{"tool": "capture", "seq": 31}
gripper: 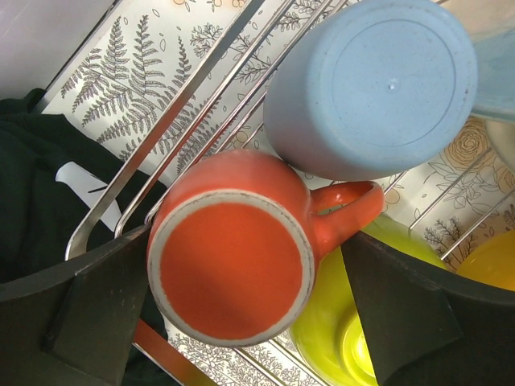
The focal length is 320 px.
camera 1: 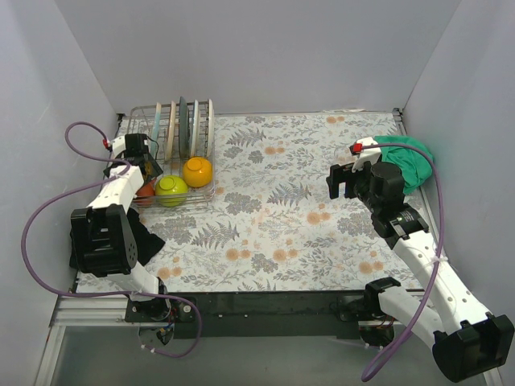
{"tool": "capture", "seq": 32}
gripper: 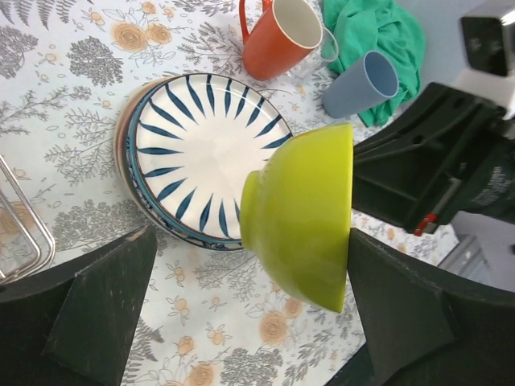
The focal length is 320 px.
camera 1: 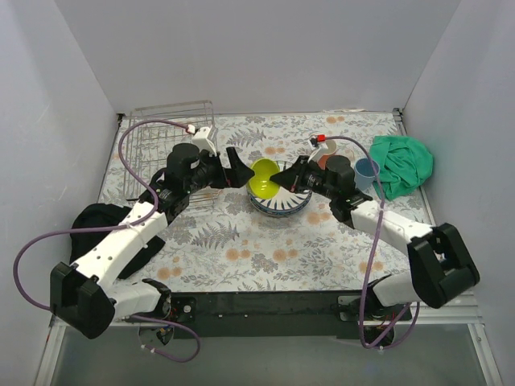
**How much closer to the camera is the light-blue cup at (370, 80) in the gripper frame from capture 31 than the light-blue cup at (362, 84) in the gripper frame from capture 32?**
36.7 centimetres

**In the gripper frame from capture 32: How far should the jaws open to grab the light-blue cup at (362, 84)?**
approximately 6.9 centimetres

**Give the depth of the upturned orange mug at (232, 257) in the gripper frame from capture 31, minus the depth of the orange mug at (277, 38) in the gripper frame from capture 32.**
-28.9 centimetres

